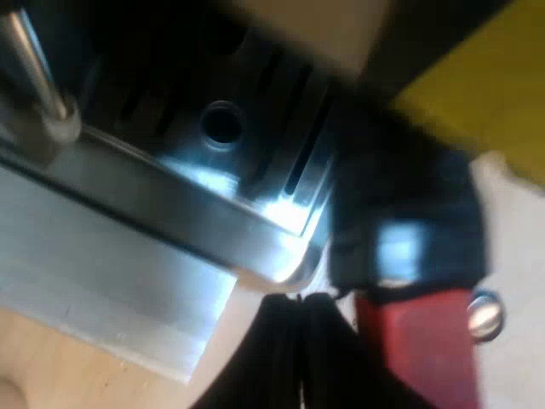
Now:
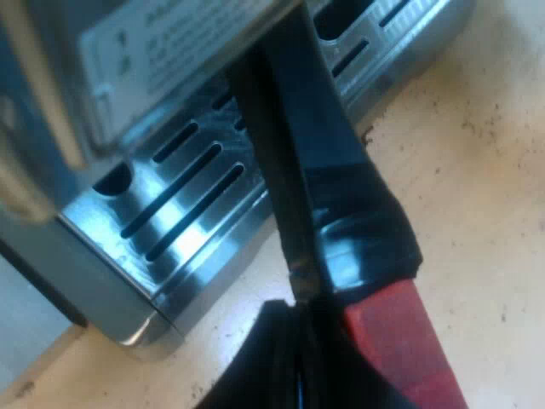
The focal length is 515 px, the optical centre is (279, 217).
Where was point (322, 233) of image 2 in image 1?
moved
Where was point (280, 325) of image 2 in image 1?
on the gripper
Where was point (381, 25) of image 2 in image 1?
out of view
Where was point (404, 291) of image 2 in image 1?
moved
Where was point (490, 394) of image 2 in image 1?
out of view
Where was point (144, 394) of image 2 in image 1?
hidden
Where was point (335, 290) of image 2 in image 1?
moved
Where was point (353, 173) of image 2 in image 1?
moved
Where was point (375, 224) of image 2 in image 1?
moved
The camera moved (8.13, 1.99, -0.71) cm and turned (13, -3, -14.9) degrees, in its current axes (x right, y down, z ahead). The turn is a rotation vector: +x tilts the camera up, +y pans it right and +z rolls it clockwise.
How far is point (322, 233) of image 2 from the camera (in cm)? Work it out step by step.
Same point in image 1: it moved, so can't triangulate
Estimated depth ≈ 10.7 cm
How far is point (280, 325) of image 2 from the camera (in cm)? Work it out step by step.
Same point in image 1: it moves with the camera, so can't triangulate
Estimated depth ≈ 10.0 cm
